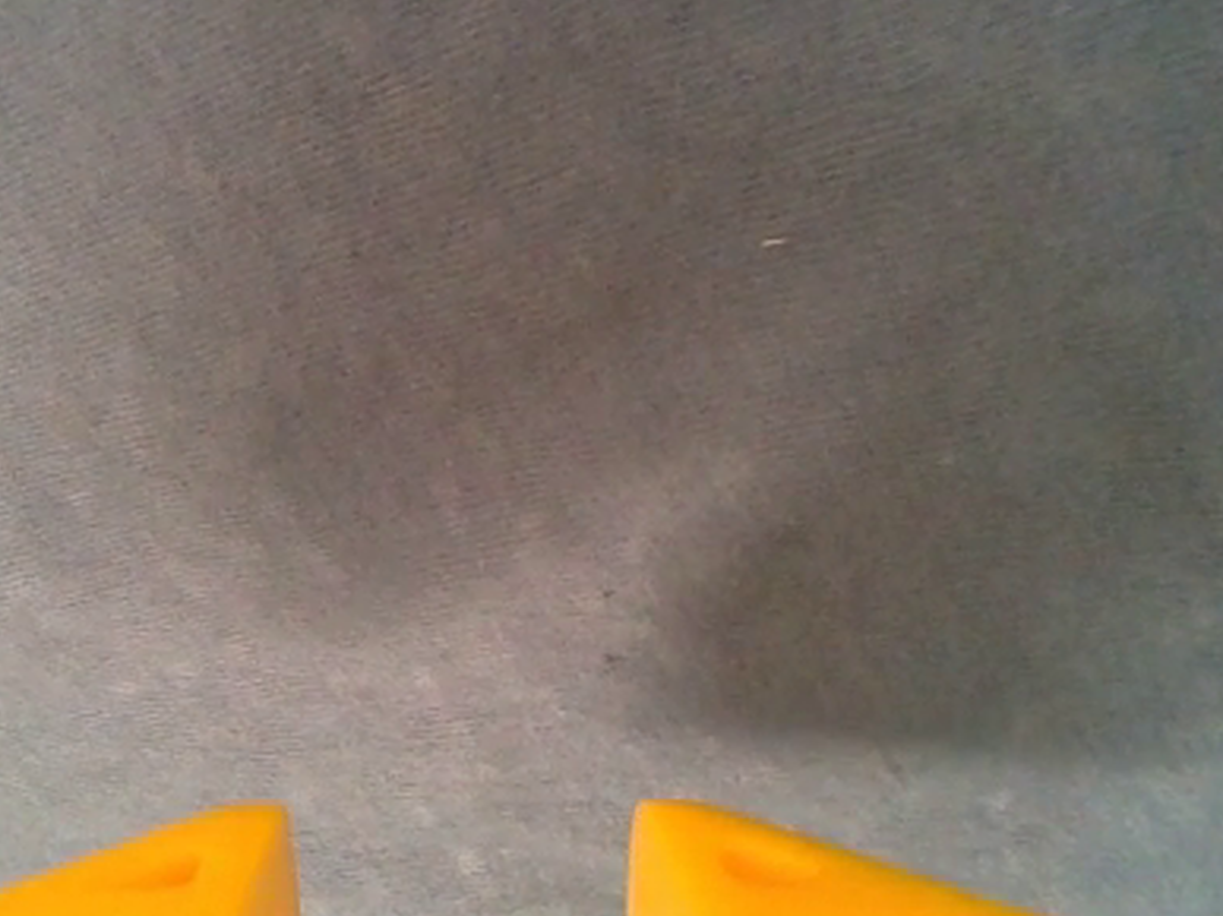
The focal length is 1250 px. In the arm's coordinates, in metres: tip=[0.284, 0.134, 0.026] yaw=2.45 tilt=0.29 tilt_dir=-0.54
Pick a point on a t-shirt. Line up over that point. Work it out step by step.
T-shirt: at (453, 206)
Where the gripper would land: (510, 719)
Error right in the picture ≈ -0.004 m
Error up in the picture ≈ 0.046 m
Picture right, in the arm's axes = (cos(yaw), sin(yaw)) = (cos(2.45), sin(2.45)) = (-0.770, 0.638)
Picture up, in the arm's axes = (-sin(yaw), cos(yaw)) = (-0.638, -0.770)
Move = error right × picture right + error up × picture up = -0.004 × (-0.770, 0.638) + 0.046 × (-0.638, -0.770) = (-0.026, -0.038) m
Goal = tip + move = (0.284, 0.134) + (-0.026, -0.038) = (0.258, 0.096) m
Length of the move = √((-0.026)² + (-0.038)²) = 0.046 m
Lined up already (within 0.02 m)? 0.046 ≥ 0.02, so no
